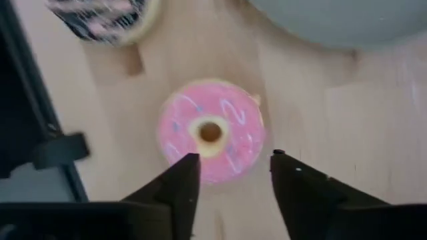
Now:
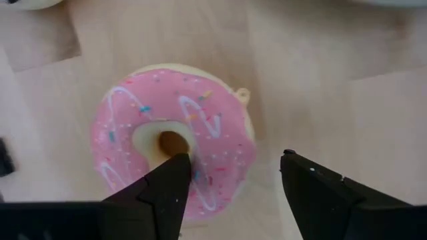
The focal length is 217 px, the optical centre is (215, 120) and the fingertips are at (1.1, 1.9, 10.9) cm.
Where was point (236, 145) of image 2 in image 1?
[255, 129]
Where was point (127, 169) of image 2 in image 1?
[184, 147]
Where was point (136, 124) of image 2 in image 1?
[193, 118]
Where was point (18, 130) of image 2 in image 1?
[95, 126]
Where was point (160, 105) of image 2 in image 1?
[208, 105]
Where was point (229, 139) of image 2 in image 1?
[250, 125]
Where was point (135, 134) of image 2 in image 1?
[191, 124]
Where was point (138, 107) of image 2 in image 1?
[194, 107]
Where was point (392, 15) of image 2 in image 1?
[347, 50]
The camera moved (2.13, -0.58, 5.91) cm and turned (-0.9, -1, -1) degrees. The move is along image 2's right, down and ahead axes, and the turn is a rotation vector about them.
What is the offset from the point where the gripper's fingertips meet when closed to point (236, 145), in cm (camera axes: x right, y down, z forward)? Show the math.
Match in image 1: (255, 129)
Lens distortion: small
Without the rotation = (255, 129) rotated by (0.9, 1, 1) degrees = (259, 126)
Shift in x = 259 − 236 = 23 px
Pixels from centre = 259 − 215 = 44 px
Depth = (focal length × move right − pixels from centre × move ahead) ÷ shift = (217 × 2.13 − 44 × 5.91) ÷ 23 = (462.21 − 260.04) ÷ 23 = 202.17 ÷ 23 = 8.8 cm
Right of the camera = (x − centre x) × depth ÷ focal length = (236 − 215) × 8.8 ÷ 217 = 0.9 cm
Down from the camera = (y − centre y) × depth ÷ focal length = (145 − 120) × 8.8 ÷ 217 = 1.0 cm
From the fingertips = (right, down, depth) − fingertips = (0.9, 1.0, 8.8) − (1.1, 1.9, 10.9) = (-0.2, -0.9, -2.1) cm
Is that point where the fingertips would close? maybe
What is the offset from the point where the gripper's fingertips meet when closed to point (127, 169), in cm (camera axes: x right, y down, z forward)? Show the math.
Match in image 1: (184, 147)
Lens distortion: small
Without the rotation = (184, 147) rotated by (0.9, 1, 1) degrees = (187, 143)
Shift in x = 187 − 127 = 60 px
Pixels from centre = 187 − 215 = -28 px
Depth = (focal length × move right − pixels from centre × move ahead) ÷ shift = (217 × 2.13 − (-28) × 5.91) ÷ 60 = (462.21 − (-165.48)) ÷ 60 = 627.69 ÷ 60 = 10.5 cm
Right of the camera = (x − centre x) × depth ÷ focal length = (127 − 215) × 10.5 ÷ 217 = -4.3 cm
Down from the camera = (y − centre y) × depth ÷ focal length = (169 − 120) × 10.5 ÷ 217 = 2.4 cm
From the fingertips = (right, down, depth) − fingertips = (-4.3, 2.4, 10.5) − (1.1, 1.9, 10.9) = (-5.4, 0.5, -0.4) cm
Is that point where the fingertips would close? no
